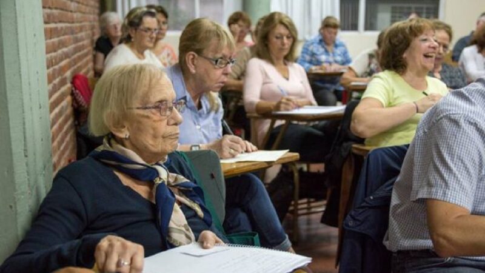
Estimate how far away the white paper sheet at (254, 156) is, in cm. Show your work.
Edges: (220, 159), (281, 157)
Actual size: about 25.1 cm
Size in pixels = sqrt((281 - 220)^2 + (159 - 157)^2) = 61 px
Focal length: about 640 px
Distance from the camera = focal length * actual size / size in pixels = 640 * 25.1 / 61 = 263.3 cm
